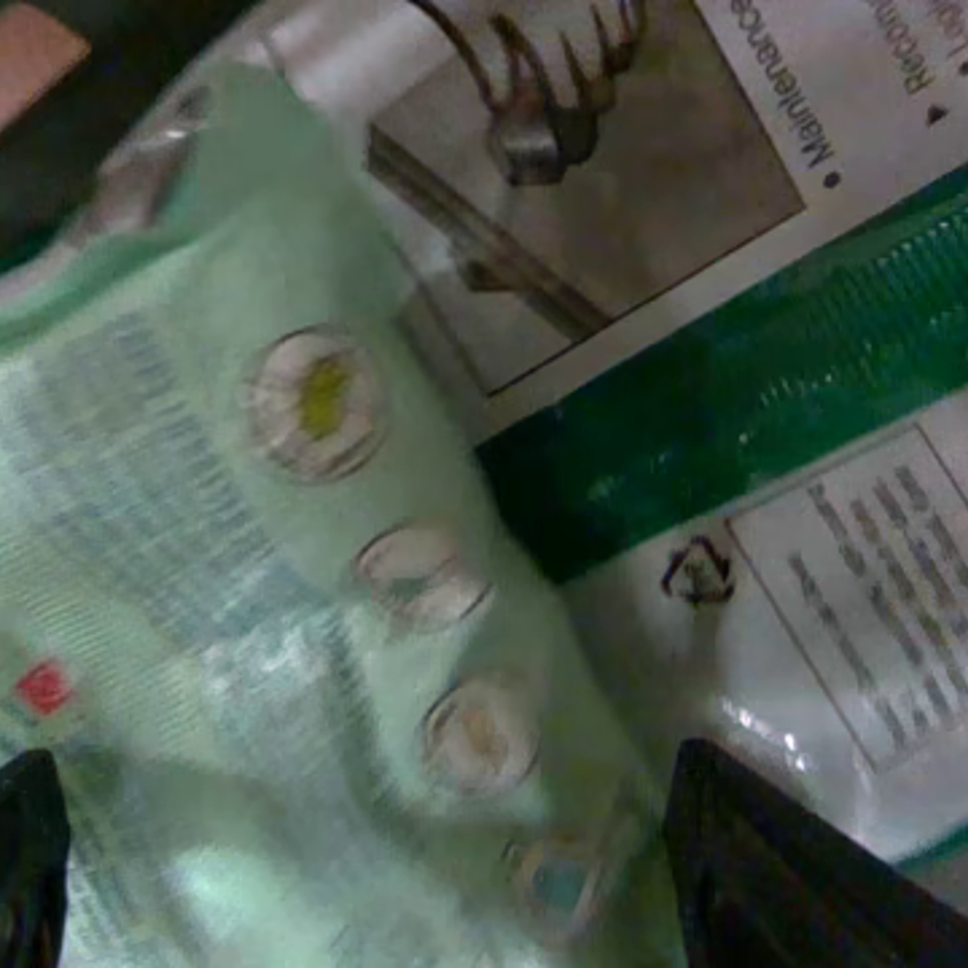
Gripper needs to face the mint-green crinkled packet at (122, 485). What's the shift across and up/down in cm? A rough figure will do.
left: 2 and up: 3
